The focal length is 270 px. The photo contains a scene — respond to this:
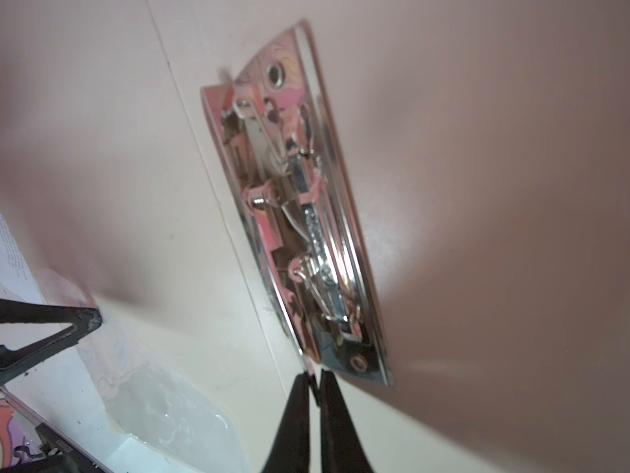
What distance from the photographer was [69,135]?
0.12 m

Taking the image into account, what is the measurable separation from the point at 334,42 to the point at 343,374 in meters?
0.10

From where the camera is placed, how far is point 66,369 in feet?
0.91

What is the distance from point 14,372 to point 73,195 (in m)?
0.14

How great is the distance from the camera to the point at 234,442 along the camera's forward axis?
15.8 cm

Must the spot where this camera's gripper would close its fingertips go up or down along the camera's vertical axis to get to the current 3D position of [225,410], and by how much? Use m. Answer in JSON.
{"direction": "down", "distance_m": 0.040}

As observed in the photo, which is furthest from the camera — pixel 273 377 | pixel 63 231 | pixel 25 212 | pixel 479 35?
pixel 25 212

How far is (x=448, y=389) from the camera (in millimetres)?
86

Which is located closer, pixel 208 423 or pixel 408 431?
pixel 408 431

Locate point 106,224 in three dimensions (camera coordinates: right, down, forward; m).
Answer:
(-0.105, -0.006, 0.133)

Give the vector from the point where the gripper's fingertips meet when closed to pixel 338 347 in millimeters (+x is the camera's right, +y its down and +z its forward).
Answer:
(10, -13, 2)

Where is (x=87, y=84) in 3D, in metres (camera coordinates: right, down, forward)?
(-0.093, -0.058, 0.107)

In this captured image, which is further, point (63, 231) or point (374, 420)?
point (63, 231)

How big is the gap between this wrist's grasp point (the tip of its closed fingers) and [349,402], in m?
0.02

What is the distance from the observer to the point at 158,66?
0.09m

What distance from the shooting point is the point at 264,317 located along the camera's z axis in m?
0.11

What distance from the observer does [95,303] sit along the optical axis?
18.4 centimetres

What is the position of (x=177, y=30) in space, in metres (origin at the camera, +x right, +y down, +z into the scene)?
(-0.041, -0.058, 0.079)

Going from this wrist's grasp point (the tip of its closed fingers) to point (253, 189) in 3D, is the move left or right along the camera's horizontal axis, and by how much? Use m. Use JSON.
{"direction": "left", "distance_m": 0.018}

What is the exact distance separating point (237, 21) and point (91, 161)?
100 millimetres

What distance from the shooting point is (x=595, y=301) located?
0.06m

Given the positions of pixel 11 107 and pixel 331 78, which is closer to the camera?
pixel 331 78

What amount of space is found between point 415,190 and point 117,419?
33.7cm

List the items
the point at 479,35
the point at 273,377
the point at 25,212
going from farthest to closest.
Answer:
the point at 25,212, the point at 273,377, the point at 479,35

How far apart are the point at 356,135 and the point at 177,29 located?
64 millimetres

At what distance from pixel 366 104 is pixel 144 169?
0.09m

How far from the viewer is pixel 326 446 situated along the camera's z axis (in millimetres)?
65
